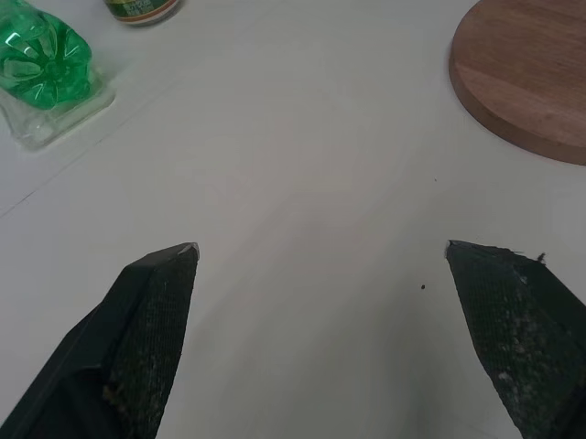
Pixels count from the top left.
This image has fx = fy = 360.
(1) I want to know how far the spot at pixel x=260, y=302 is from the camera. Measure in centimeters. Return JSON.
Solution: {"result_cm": 15.7}
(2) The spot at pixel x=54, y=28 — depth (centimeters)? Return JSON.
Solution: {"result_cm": 23.1}
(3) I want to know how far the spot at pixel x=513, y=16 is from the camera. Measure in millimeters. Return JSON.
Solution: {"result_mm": 206}
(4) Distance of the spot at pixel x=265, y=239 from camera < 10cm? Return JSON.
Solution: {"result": false}
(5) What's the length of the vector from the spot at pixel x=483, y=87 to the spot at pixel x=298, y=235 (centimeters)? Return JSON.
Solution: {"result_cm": 12.3}
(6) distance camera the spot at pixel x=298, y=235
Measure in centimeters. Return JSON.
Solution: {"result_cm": 17.3}
